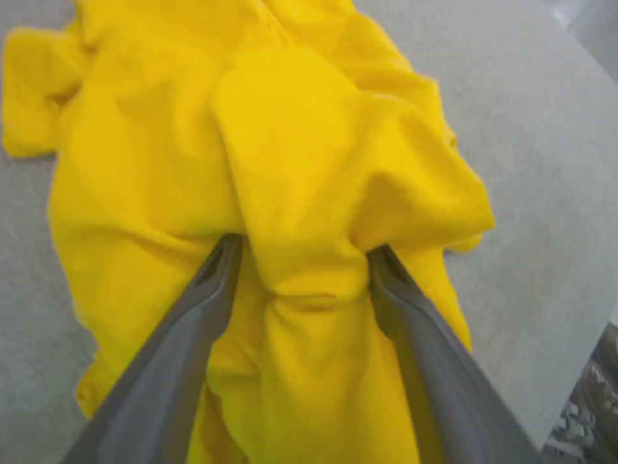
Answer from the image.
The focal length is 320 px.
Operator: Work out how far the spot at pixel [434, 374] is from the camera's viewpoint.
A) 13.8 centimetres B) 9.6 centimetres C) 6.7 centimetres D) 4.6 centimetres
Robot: C
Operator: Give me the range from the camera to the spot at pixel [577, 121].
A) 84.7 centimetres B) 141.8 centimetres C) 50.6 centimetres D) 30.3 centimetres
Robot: D
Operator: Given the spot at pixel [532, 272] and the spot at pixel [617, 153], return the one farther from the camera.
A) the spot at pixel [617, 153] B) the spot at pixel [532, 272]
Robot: A
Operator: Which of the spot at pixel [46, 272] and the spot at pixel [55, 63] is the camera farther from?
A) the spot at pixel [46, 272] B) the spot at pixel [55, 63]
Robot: B
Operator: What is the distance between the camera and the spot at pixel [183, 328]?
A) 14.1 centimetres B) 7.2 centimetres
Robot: B
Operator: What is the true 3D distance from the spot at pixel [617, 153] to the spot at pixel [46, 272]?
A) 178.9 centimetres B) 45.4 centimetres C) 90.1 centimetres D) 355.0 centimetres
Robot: B
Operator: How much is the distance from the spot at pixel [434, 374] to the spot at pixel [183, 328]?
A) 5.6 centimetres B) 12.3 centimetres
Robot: A
